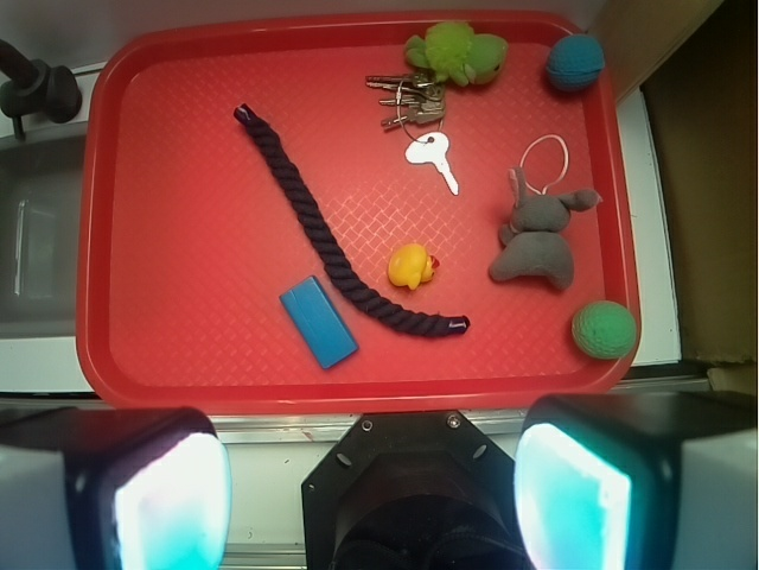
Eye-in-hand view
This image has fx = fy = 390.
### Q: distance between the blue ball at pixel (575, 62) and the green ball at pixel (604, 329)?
19.7 centimetres

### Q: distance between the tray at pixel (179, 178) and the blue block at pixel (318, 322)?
17.1 centimetres

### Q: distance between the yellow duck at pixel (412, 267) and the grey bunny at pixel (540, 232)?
9.1 centimetres

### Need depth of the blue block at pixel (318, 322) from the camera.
29.5 centimetres

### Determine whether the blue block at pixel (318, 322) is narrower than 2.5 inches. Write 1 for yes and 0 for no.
1

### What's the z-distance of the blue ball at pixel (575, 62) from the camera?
27.6 centimetres

